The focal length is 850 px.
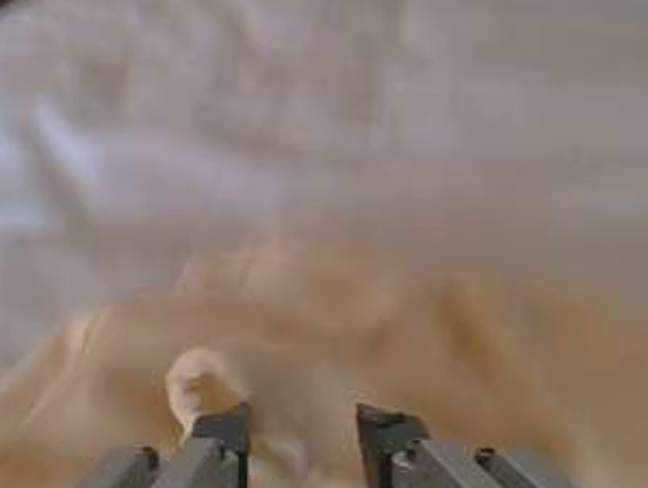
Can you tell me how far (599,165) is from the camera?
0.546 meters

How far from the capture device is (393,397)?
0.320m

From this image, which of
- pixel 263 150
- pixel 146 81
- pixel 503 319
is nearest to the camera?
pixel 503 319

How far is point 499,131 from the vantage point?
0.603 meters

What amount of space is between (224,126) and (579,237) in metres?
0.271

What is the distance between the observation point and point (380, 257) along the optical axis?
0.482m

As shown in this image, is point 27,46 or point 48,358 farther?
point 27,46

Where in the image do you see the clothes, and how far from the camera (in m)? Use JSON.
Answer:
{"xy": [534, 361], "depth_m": 0.323}

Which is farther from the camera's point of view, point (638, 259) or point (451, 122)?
point (451, 122)

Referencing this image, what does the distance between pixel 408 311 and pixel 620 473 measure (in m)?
0.117

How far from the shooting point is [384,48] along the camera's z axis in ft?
2.505

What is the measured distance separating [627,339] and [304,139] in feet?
1.049

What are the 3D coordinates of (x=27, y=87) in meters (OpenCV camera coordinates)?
(-0.256, -0.134, 0.713)

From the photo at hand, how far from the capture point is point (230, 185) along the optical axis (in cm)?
56.1

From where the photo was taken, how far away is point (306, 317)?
0.361m

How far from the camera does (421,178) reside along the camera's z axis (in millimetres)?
556

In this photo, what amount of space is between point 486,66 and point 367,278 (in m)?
0.388

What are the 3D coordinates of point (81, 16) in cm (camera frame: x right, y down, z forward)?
(-27.3, -25.6, 93.5)
